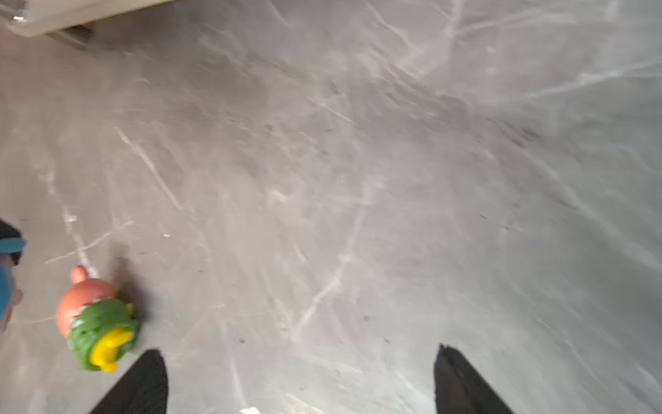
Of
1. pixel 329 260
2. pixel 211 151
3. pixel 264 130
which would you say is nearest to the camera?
pixel 329 260

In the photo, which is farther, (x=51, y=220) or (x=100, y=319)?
(x=51, y=220)

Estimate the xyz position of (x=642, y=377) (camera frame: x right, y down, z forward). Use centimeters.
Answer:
(11.0, 5.5, 16.4)

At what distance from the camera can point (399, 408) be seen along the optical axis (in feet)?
0.673

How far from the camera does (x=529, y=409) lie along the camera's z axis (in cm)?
18.0

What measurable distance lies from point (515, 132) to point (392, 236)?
7.4 centimetres

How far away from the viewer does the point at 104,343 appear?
0.269 metres

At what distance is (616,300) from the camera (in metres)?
0.169

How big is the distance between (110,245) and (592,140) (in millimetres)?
335

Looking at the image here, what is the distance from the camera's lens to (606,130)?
173mm

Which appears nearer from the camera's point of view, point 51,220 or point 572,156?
point 572,156

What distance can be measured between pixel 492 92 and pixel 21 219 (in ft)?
1.539

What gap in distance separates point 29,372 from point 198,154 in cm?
25.6

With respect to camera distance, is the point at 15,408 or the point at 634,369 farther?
the point at 15,408

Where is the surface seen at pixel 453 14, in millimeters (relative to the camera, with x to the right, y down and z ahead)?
(64, -96, 206)

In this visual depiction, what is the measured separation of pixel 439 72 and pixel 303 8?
0.349 feet

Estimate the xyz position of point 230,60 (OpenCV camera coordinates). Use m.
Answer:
(-0.075, -0.102, 0.284)

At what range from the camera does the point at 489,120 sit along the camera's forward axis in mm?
195

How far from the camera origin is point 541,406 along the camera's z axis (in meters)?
0.178

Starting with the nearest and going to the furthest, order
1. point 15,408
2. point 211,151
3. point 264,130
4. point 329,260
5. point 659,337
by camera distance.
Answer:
point 659,337 < point 329,260 < point 264,130 < point 211,151 < point 15,408

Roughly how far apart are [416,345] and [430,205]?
61 millimetres

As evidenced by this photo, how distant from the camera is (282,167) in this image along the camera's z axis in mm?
251

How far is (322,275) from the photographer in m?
0.231
